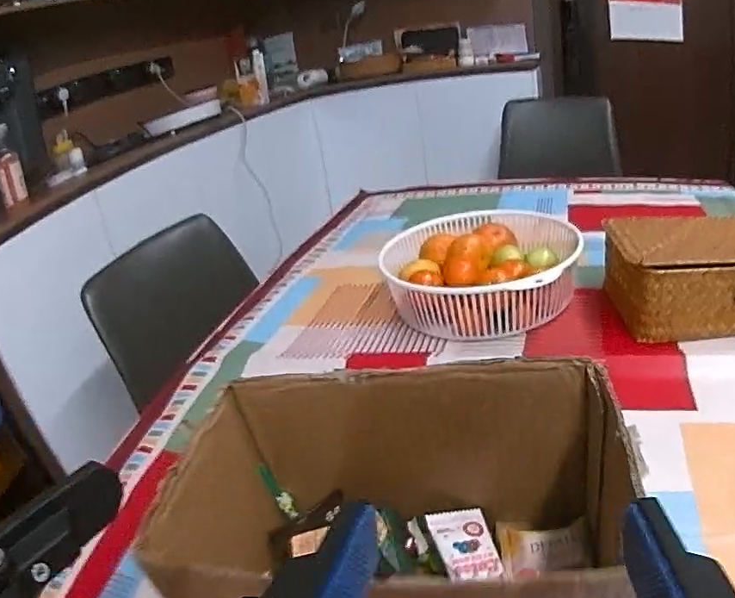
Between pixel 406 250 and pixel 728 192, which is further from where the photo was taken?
pixel 728 192

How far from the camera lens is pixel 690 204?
2.942ft

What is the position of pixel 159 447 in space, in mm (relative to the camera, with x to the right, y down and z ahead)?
(-240, 154, 548)

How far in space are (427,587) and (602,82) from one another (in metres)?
2.43

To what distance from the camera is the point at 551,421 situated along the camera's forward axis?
29.8cm

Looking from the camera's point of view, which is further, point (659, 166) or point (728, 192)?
point (659, 166)

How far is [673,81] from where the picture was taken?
1.98 metres

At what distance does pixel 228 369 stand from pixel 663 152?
2.27m

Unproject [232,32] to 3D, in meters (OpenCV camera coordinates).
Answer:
(-0.688, -1.232, 2.211)

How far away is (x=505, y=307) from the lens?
56.8 cm

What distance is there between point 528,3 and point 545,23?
0.12m

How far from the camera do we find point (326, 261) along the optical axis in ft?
3.06

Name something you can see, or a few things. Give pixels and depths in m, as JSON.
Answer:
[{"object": "counter", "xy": [191, 133], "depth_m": 1.444}, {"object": "closed wicker box", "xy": [717, 271], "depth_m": 0.467}, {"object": "open cardboard box", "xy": [405, 436], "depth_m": 0.325}]

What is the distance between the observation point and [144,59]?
1.73 metres

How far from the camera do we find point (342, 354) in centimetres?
63.3

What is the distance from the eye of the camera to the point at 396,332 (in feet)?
2.16

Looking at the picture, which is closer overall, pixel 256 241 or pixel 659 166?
pixel 256 241

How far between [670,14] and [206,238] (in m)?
2.12
